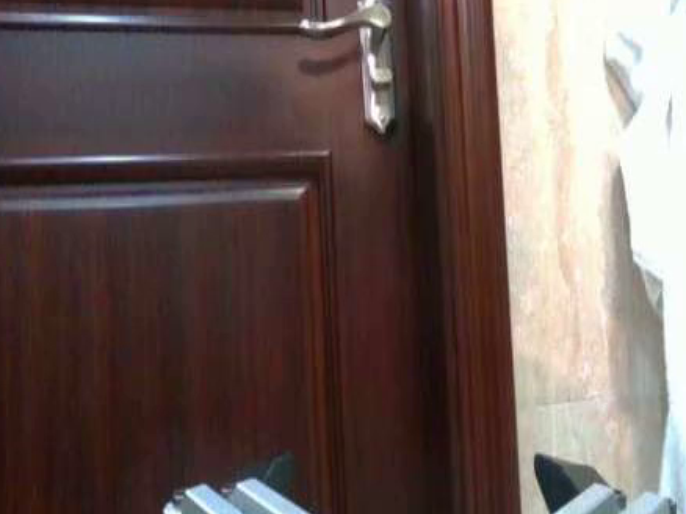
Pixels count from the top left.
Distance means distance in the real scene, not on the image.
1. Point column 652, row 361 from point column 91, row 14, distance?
77.2 centimeters.
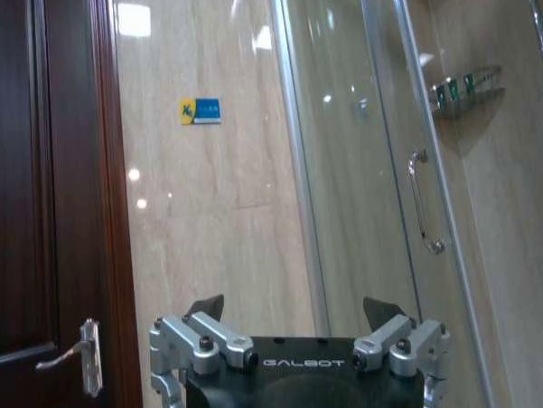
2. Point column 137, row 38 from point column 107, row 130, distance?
23.8 centimeters.
